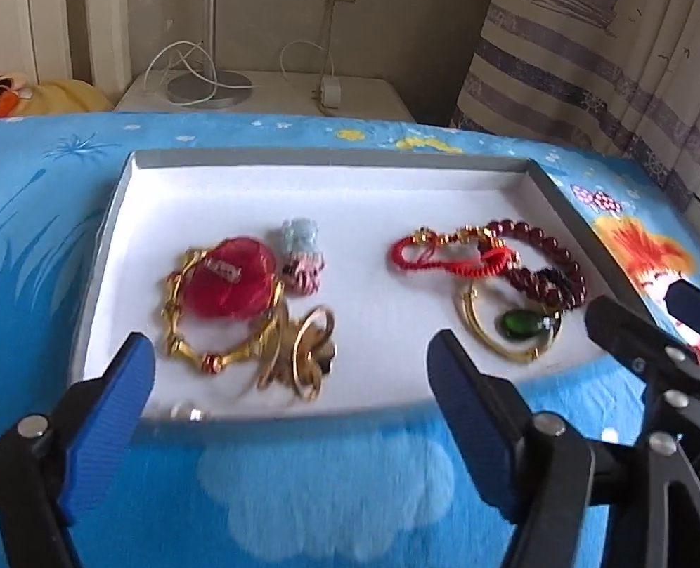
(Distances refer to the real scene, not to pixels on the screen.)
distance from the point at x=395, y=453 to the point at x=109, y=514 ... 11.6 cm
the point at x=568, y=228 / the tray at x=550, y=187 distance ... 3.5 cm
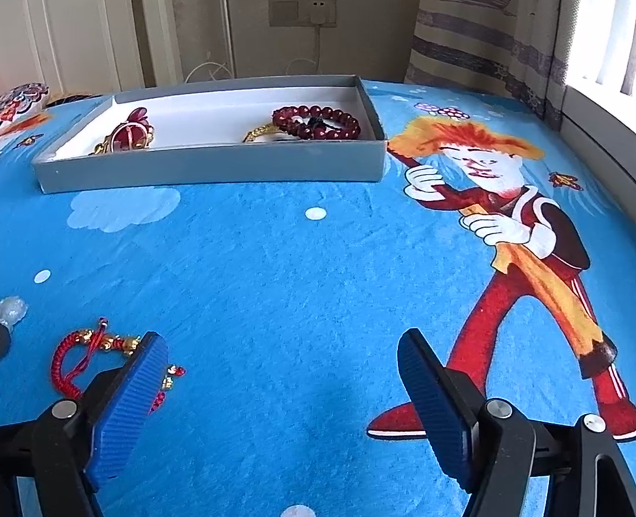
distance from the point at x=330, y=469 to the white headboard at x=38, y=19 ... 131.5 cm
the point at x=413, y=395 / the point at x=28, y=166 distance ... 42.2 cm
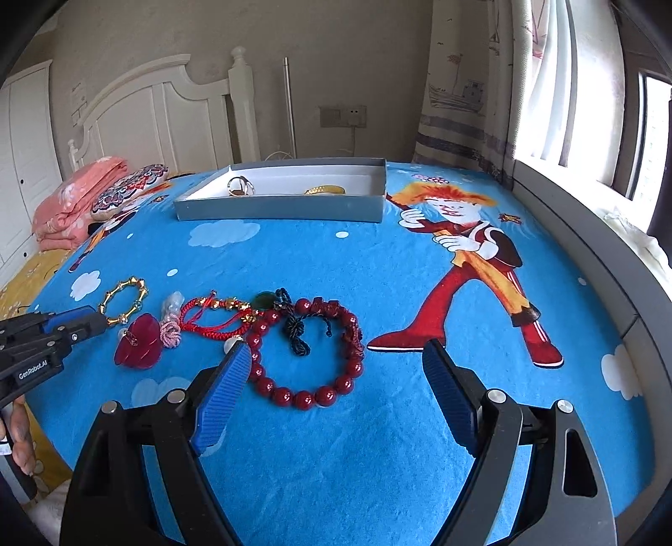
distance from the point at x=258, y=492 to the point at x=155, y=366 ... 11.6 cm
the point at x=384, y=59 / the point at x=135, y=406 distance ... 107.9 cm
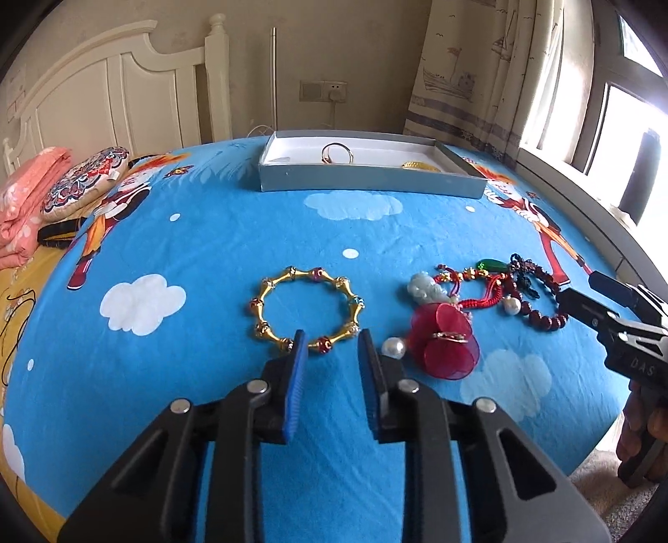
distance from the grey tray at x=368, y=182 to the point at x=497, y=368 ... 22.6 cm
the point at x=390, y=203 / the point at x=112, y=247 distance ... 30.8 cm
